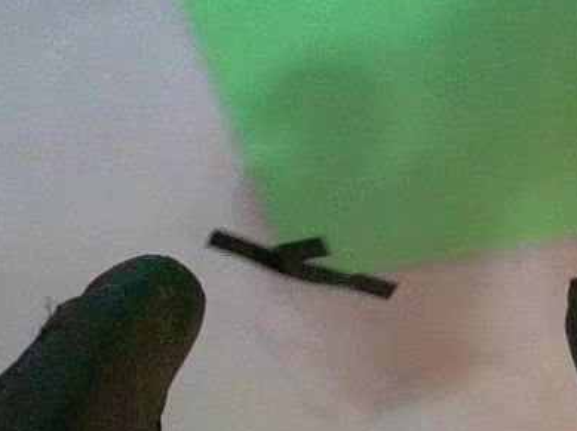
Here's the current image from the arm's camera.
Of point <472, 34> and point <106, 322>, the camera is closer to point <106, 322>.
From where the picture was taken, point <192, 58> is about 28.0 cm away.
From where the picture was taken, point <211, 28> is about 27.1 cm away.
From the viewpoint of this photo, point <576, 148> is 30.1 cm away.
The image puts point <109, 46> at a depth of 27.8 cm.
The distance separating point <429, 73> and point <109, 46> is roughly 14.4 cm.
